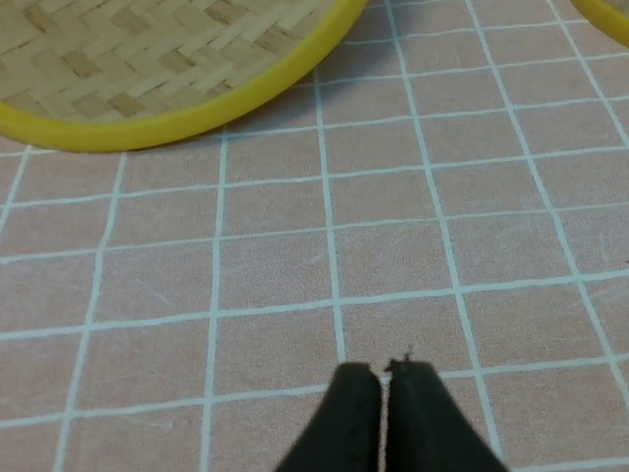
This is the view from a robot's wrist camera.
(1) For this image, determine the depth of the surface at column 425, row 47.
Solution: 43.9 centimetres
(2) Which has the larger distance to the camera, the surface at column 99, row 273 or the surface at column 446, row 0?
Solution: the surface at column 446, row 0
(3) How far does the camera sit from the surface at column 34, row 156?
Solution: 39.5 centimetres
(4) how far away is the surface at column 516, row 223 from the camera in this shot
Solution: 33.2 centimetres
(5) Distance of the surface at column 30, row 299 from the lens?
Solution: 32.5 centimetres
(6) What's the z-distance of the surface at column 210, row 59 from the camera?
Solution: 41.6 centimetres
